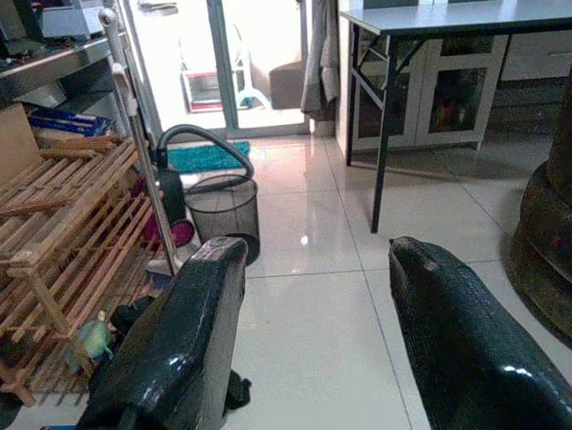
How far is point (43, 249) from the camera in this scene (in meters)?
0.663

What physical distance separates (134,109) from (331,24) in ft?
4.261

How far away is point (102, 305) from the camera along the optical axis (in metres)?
0.989

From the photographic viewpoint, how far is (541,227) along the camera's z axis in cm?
92.5

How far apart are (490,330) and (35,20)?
135.6 cm

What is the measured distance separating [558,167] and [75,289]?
3.865 ft

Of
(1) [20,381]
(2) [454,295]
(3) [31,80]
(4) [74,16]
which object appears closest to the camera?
(2) [454,295]

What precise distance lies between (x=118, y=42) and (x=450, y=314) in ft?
2.539

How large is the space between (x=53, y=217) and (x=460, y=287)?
2.750 ft

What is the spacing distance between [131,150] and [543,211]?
109.0cm

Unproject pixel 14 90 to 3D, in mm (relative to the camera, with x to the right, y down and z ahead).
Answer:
(-699, -320, 959)

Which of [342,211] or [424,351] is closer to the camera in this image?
[424,351]

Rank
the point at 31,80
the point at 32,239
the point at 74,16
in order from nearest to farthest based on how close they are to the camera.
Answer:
the point at 32,239 → the point at 31,80 → the point at 74,16

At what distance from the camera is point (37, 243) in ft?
2.224

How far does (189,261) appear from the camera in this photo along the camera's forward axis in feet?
0.265

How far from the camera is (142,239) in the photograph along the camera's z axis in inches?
49.01

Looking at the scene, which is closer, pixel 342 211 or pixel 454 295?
pixel 454 295

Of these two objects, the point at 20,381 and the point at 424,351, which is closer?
the point at 424,351

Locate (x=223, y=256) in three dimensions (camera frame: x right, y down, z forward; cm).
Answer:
(-1.3, 0.9, 8.0)

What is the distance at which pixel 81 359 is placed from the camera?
784 millimetres

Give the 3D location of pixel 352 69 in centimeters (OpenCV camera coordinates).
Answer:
(27.3, -59.2, 150.3)

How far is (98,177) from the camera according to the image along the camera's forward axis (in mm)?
892

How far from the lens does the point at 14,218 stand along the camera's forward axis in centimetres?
74.9
